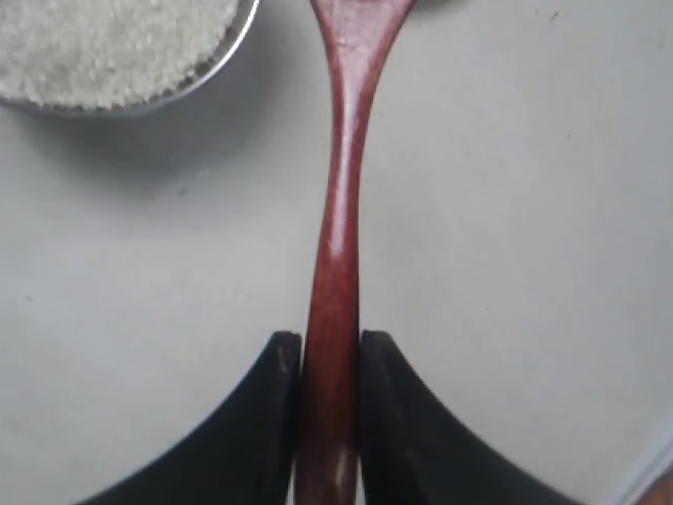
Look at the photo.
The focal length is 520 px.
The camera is 27.1 centimetres above the table.
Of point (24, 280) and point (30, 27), point (30, 27) is higher.
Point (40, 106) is 5.6 centimetres above the table.
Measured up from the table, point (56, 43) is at 5.6 centimetres.
